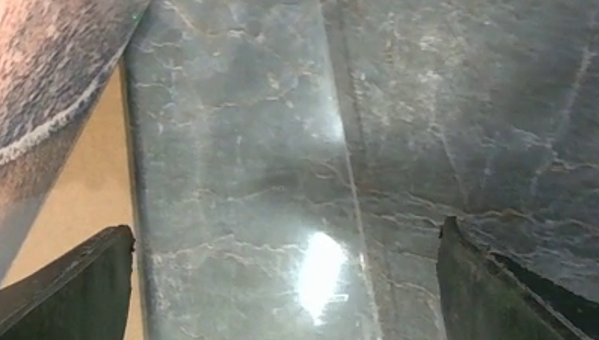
the depth at the point at (224, 23)? Relative to the camera, the point at (224, 23) sits at a depth of 0.172 meters.
Find the distance between the point at (439, 201) and the camera. From the look of it, the point at (439, 201) is 0.153 meters from the camera.
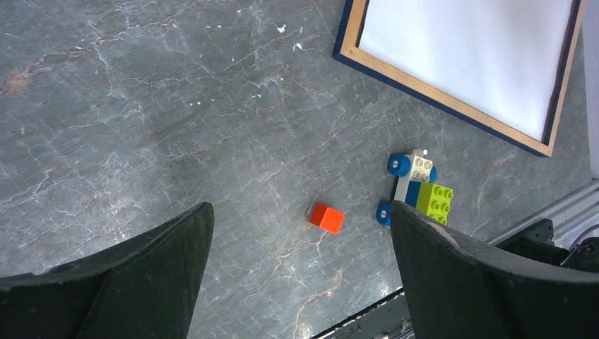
the depth at the point at (484, 66)? Relative to the camera, the point at (484, 66) sits at a depth of 0.454 meters.
Find the distance between the point at (315, 151) and the camera. From the look of it, the point at (315, 151) is 0.347 meters from the camera.
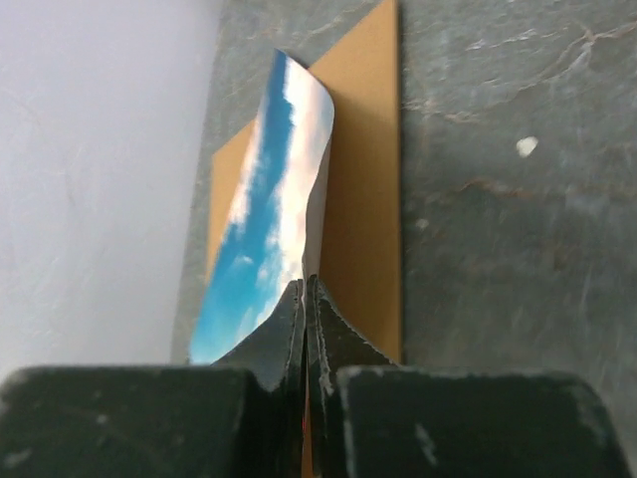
the depth at the point at (90, 69)? Relative to the camera, the point at (90, 69) sits at a depth of 0.528 meters.
Find the distance between the point at (563, 22) and the camera. From the look of it, the point at (563, 22) is 0.142 meters from the camera.
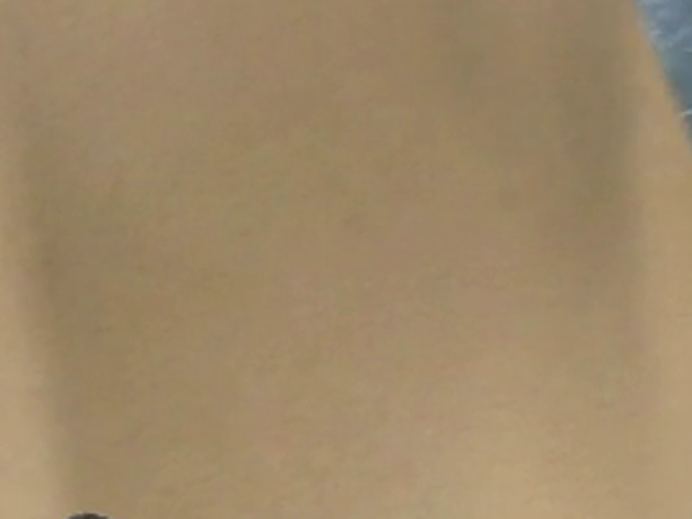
the depth at the point at (460, 278)? Relative to the camera, the point at (460, 278) sits at a depth of 0.290 meters.
Find the distance between the point at (618, 6) and the camera. From the look of it, the point at (618, 6) is 0.299 meters from the camera.
